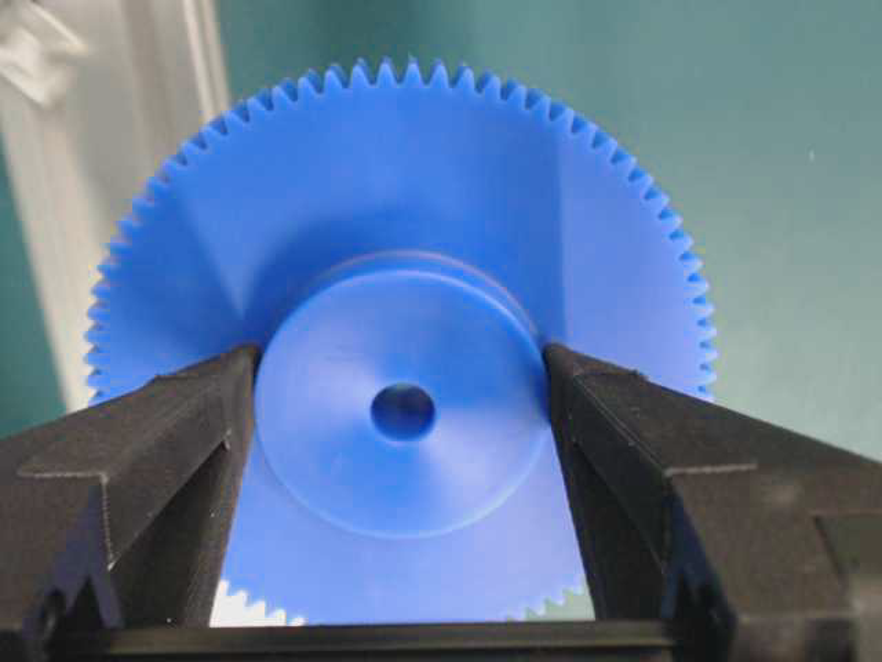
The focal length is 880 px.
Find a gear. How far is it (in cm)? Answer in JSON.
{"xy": [393, 231], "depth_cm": 16.5}
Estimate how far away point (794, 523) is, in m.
0.088
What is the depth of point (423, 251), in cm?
16.6
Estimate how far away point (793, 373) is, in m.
0.305
